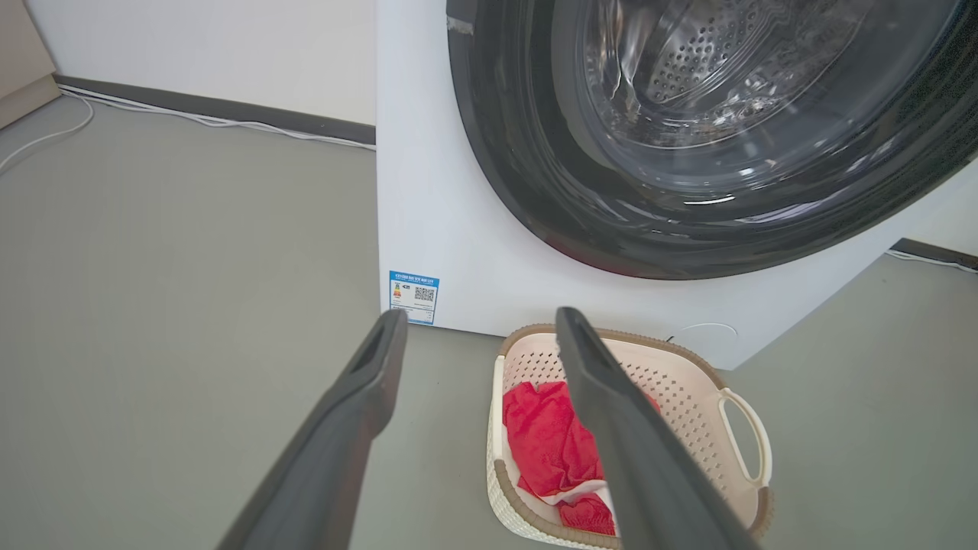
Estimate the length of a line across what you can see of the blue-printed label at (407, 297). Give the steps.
Physical size ≈ 6.8 cm
Edges: (389, 295), (436, 301)
Apparent size = sqrt((436 - 389)^2 + (301 - 295)^2) = 47 px
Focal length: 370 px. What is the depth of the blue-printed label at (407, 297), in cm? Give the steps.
Distance from the camera = focal length * physical size / apparent size = 370 * 6.8 / 47 = 53.5 cm
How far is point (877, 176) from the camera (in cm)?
34.1
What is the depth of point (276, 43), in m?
0.86
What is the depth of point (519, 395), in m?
0.51
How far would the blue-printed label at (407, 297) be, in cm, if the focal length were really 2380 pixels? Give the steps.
Distance from the camera = focal length * physical size / apparent size = 2380 * 6.8 / 47 = 344.3 cm
